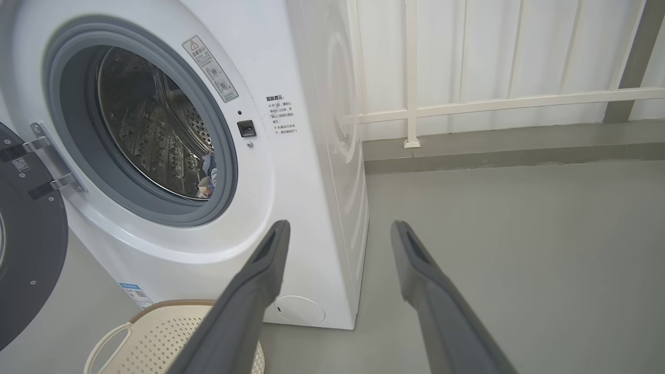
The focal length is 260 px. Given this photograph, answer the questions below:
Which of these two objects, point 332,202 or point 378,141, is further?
point 378,141

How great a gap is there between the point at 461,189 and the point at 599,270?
0.447 meters

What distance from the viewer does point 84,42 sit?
316mm

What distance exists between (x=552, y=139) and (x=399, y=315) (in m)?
0.990

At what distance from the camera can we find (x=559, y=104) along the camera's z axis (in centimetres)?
98.1

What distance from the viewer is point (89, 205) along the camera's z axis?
0.484m

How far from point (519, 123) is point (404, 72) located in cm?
57.8

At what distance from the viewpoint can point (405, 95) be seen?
105.3 cm

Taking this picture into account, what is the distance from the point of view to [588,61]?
907mm

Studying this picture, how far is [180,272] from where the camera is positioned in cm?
52.0

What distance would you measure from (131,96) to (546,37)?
132.6 centimetres

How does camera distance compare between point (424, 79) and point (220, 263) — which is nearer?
point (220, 263)

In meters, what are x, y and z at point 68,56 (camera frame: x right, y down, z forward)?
(-0.358, -0.175, 0.331)

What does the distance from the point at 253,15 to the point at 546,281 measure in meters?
0.747

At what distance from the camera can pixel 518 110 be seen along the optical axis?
3.569ft

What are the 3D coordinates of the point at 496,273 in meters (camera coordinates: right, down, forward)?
(0.394, 0.212, 0.602)

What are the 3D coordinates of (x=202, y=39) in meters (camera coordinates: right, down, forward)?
(-0.147, -0.167, 0.289)

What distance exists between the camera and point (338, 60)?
1.408ft

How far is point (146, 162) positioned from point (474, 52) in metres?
1.130

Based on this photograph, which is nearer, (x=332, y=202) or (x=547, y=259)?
(x=332, y=202)

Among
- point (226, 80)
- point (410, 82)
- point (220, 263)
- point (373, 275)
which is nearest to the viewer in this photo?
point (226, 80)

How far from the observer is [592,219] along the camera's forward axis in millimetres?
691

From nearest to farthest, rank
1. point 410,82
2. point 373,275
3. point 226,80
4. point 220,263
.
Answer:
point 226,80
point 220,263
point 373,275
point 410,82
